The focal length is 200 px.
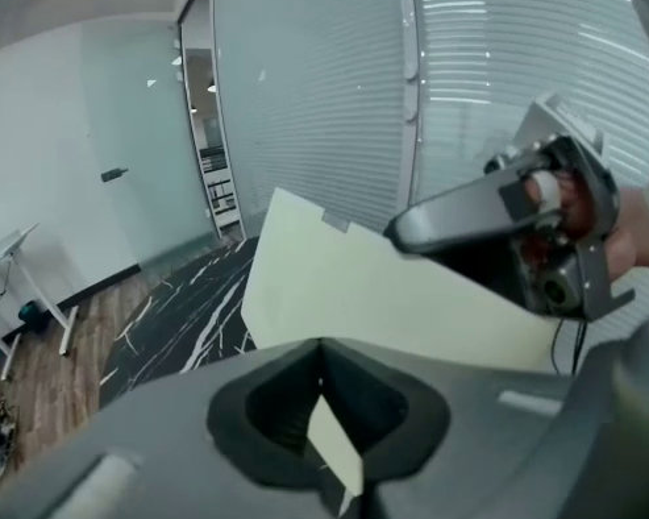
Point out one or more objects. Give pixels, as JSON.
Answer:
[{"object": "cover", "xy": [342, 289]}, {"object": "folder", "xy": [337, 447]}]

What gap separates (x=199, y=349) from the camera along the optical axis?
33.3cm

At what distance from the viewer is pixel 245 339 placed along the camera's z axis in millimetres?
360

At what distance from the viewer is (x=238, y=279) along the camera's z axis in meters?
0.502

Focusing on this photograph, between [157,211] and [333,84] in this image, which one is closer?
[333,84]

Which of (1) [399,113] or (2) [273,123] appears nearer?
(1) [399,113]

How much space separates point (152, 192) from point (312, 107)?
1716 millimetres

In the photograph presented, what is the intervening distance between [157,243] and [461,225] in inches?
88.11

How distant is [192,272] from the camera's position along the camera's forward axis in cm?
52.3

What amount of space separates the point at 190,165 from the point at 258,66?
143.2cm

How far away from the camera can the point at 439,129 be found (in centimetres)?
38.1

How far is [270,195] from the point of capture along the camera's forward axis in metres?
0.959

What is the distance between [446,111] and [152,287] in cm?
221.3

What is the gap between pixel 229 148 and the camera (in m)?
1.015

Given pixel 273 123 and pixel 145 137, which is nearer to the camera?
pixel 273 123

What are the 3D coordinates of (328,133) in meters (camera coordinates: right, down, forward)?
(0.018, -0.411, 0.578)

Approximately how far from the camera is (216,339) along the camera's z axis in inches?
14.01

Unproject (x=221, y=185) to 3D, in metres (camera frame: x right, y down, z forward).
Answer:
(-1.247, -0.896, 2.131)
